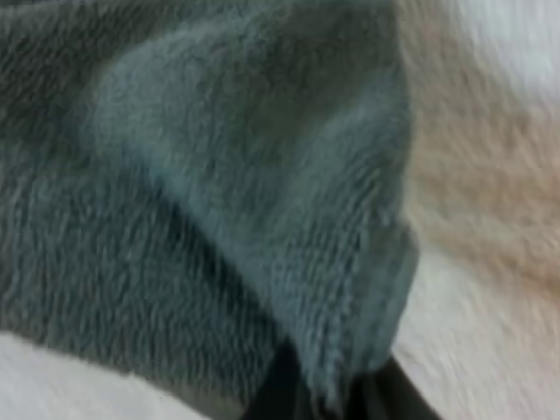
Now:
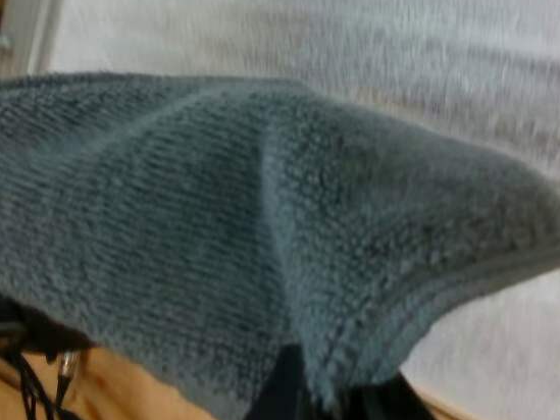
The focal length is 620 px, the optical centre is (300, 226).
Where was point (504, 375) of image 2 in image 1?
out of view
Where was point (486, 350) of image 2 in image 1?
out of view
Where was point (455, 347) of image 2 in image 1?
out of view
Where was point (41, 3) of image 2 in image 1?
out of view
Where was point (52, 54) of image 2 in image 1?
out of view
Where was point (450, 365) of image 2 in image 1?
out of view
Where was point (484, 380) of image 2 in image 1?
out of view
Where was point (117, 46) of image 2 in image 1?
out of view
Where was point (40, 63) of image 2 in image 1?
out of view
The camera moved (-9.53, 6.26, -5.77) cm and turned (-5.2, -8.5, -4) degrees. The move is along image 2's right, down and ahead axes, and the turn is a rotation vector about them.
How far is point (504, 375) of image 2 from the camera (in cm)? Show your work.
Same point in image 1: out of view, so can't triangulate
Depth: about 36.3 cm
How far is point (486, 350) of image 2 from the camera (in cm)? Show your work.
Same point in image 1: out of view, so can't triangulate
Depth: about 36.9 cm
